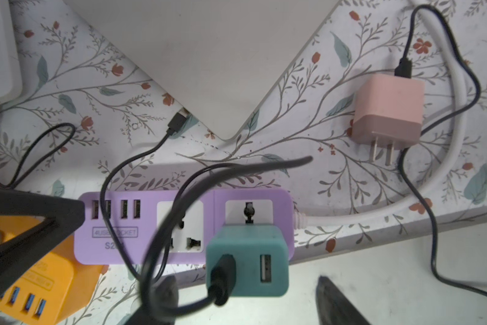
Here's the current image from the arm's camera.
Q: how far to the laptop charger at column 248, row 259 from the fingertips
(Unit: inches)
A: 0.5 inches.
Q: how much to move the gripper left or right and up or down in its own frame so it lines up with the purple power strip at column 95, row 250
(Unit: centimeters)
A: 11.1 centimeters left; 2.6 centimeters down.
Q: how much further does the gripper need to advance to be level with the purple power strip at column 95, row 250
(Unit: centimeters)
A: 4.6 centimeters.
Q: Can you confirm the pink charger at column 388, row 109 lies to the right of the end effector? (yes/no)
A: Yes.
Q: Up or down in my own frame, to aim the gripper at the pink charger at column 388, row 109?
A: Up.
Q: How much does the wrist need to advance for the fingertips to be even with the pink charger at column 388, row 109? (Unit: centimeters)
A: 9.4 centimeters.
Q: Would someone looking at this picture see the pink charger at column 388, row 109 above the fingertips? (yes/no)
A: Yes.
